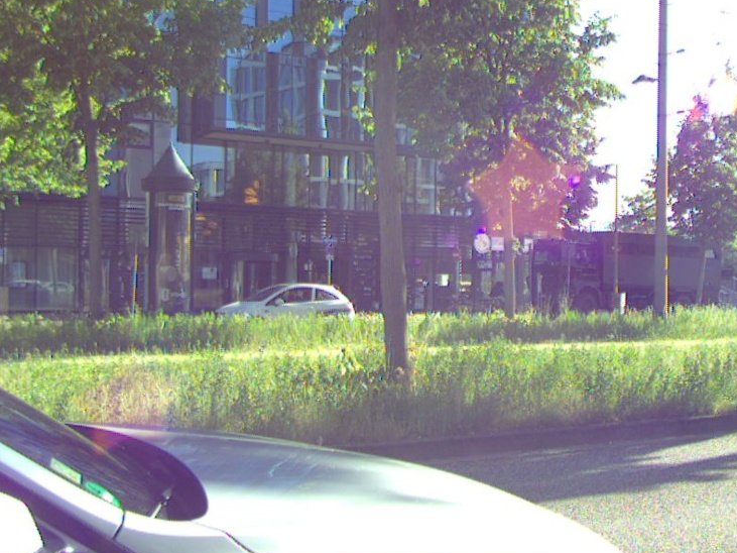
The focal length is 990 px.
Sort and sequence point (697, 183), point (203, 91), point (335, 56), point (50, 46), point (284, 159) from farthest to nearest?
point (284, 159) → point (697, 183) → point (203, 91) → point (50, 46) → point (335, 56)

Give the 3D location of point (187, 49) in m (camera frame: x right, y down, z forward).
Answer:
(-3.50, -4.19, 19.17)

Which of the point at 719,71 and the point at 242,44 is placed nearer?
the point at 242,44

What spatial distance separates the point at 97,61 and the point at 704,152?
32.7m

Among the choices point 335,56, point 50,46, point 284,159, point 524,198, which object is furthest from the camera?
point 284,159

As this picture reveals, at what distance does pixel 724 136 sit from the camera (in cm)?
4318

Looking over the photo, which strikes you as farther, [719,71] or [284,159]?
[284,159]

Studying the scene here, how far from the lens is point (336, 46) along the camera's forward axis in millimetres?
8759

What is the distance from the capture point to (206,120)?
44542mm

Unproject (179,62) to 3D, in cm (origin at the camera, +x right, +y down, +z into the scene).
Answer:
(-363, -397, 1917)

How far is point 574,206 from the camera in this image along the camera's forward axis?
39.3m

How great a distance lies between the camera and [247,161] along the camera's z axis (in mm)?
53458

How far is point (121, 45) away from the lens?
2023 cm

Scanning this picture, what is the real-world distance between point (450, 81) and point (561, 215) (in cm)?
1901

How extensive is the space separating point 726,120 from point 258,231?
21817 mm

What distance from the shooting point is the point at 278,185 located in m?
48.7

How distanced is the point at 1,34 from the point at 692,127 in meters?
32.6

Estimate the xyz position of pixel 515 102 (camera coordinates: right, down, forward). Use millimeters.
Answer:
(3530, -4001, 23730)

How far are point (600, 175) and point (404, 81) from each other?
1576 centimetres

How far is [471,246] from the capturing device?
179 ft

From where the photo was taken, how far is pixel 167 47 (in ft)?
61.1

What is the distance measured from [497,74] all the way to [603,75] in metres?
2.71

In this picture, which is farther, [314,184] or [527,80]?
[314,184]
